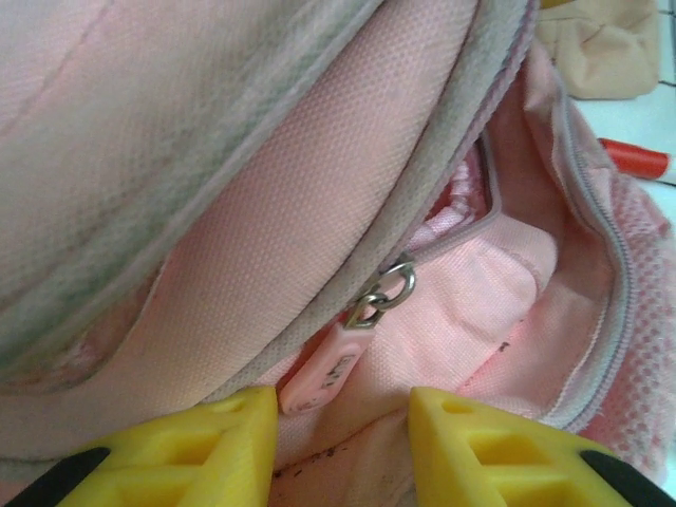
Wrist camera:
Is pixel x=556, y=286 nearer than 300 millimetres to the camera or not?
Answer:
yes
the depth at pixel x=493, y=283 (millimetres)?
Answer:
approximately 109 millimetres
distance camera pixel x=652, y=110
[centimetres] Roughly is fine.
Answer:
approximately 28 centimetres
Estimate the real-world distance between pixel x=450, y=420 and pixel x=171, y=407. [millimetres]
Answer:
approximately 51 millimetres
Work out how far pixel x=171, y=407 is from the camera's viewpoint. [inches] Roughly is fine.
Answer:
approximately 3 inches
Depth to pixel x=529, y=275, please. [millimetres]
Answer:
approximately 113 millimetres
